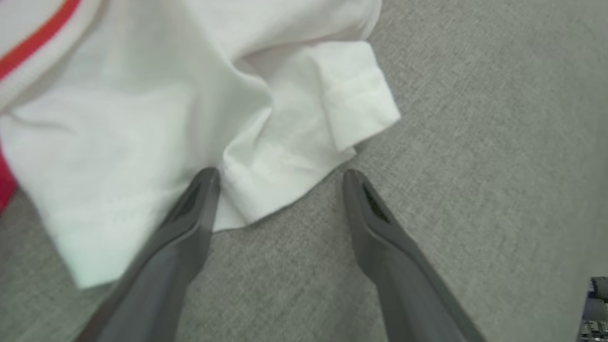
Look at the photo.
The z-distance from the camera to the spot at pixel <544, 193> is 5.2 inches.
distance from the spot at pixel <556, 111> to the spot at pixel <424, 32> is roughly 2.7 inches
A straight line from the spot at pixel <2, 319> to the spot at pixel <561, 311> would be 6.3 inches long.
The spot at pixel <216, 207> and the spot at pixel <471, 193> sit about 3.5 inches from each other.
